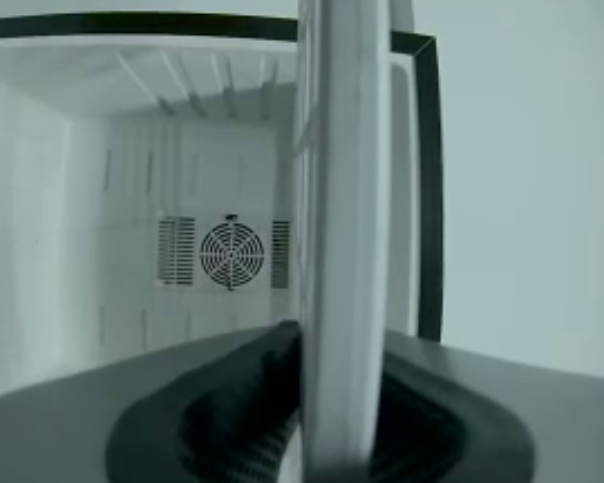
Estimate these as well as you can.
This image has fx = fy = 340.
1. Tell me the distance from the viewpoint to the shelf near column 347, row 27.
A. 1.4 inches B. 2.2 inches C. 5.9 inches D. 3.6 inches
B
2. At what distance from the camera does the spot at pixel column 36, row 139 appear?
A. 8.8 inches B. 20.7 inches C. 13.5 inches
C
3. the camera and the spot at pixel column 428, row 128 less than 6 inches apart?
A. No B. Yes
A
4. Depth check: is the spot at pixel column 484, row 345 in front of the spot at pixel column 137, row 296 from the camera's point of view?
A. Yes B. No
B
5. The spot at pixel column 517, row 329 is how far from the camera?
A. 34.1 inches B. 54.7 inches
A
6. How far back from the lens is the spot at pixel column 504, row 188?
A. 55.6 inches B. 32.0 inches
B
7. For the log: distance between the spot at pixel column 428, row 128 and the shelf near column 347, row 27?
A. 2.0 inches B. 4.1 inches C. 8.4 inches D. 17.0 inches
C
